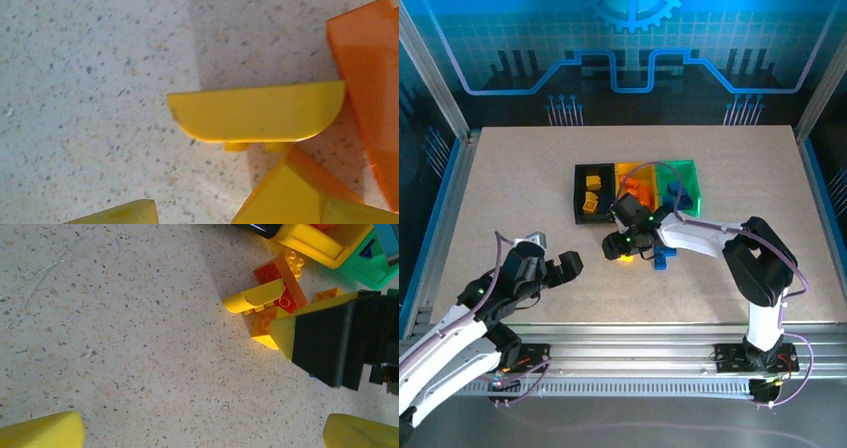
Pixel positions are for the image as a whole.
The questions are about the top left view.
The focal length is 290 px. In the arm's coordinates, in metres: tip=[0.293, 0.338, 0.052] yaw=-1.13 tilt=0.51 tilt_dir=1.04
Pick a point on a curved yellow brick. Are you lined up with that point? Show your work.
Curved yellow brick: at (255, 111)
Going straight down, the gripper lands at: (242, 208)
Error right in the image ≈ 0.003 m
Error up in the image ≈ 0.033 m
Image right, in the arm's axes = (cos(yaw), sin(yaw)) = (cos(-1.13), sin(-1.13)) = (0.427, -0.904)
Image up, in the arm's axes = (-sin(yaw), cos(yaw)) = (0.904, 0.427)
Move = error right × image right + error up × image up = 0.003 × (0.427, -0.904) + 0.033 × (0.904, 0.427) = (0.031, 0.011) m
New position = tip + move = (0.293, 0.338) + (0.031, 0.011) = (0.324, 0.349) m
Distance to move = √(0.031² + 0.011²) = 0.033 m
Lined up (within 0.02 m)? 0.033 ≥ 0.02, so no
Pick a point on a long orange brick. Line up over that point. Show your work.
Long orange brick: at (391, 126)
Going straight down, the gripper lands at: (242, 208)
Error right in the image ≈ 0.045 m
Error up in the image ≈ 0.029 m
Image right, in the arm's axes = (cos(yaw), sin(yaw)) = (cos(-1.13), sin(-1.13)) = (0.427, -0.904)
Image up, in the arm's axes = (-sin(yaw), cos(yaw)) = (0.904, 0.427)
Move = error right × image right + error up × image up = 0.045 × (0.427, -0.904) + 0.029 × (0.904, 0.427) = (0.045, -0.028) m
New position = tip + move = (0.293, 0.338) + (0.045, -0.028) = (0.338, 0.310) m
Distance to move = √(0.045² + (-0.028)²) = 0.053 m
Lined up already (within 0.02 m)? 0.053 ≥ 0.02, so no
